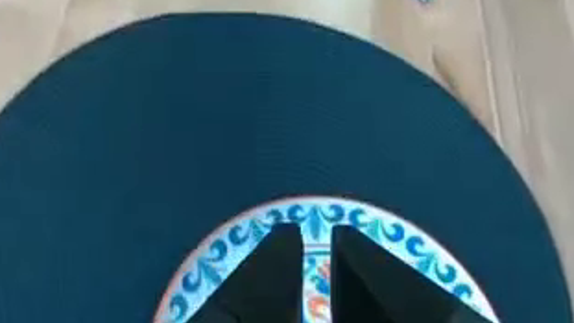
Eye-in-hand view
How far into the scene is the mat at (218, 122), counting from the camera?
15.5 inches.
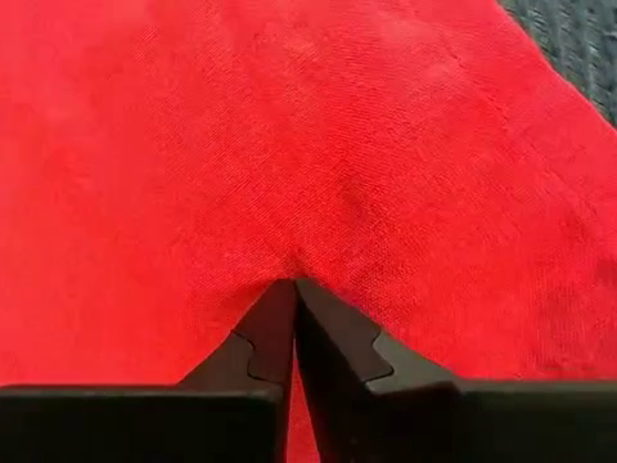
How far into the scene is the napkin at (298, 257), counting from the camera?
4.2 inches.
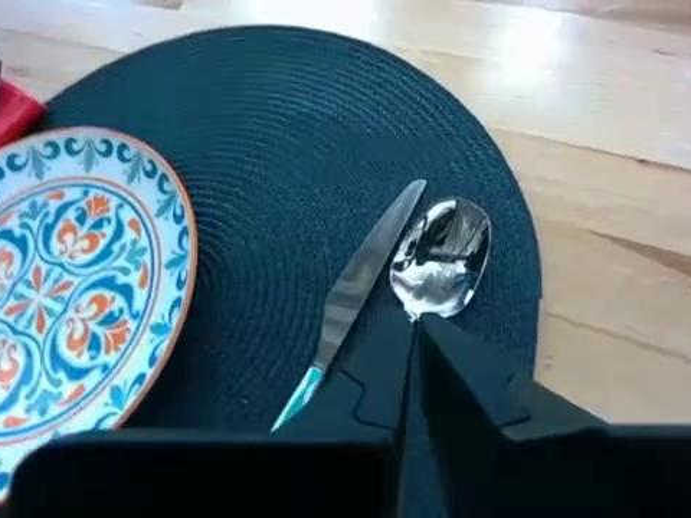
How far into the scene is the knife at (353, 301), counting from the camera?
9.1 inches.
